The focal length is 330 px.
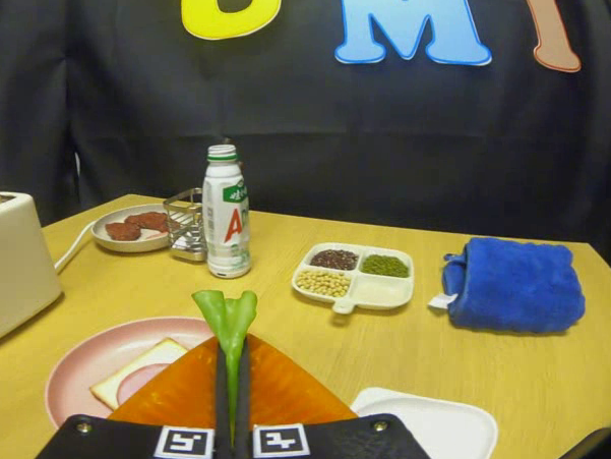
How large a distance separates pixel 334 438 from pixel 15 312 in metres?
0.399

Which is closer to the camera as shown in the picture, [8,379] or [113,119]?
[8,379]

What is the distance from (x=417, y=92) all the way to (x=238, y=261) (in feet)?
1.827

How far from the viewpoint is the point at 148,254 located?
51.2 cm

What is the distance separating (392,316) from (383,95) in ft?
1.774

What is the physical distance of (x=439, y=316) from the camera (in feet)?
1.208

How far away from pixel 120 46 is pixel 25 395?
3.276 ft

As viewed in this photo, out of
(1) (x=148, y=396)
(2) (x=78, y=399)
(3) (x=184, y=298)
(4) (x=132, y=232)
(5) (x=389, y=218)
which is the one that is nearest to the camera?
(1) (x=148, y=396)

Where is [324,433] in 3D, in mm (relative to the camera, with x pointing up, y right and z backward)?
(-60, 8, -71)

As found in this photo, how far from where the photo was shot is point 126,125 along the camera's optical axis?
81.4 centimetres

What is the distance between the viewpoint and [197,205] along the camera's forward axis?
49.1 cm

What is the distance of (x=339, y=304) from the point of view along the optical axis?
14.64 inches

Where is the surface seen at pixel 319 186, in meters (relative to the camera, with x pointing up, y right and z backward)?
(0.114, 0.035, -0.779)

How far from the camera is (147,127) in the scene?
803mm

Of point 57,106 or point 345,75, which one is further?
point 57,106

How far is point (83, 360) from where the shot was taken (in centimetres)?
23.6

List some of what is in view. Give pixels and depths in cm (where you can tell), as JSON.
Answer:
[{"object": "glossy white tray", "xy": [441, 433]}, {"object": "round pink plate", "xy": [85, 366], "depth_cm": 23.4}, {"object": "leafy greens", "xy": [228, 313]}]

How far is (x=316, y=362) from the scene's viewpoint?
30.6cm
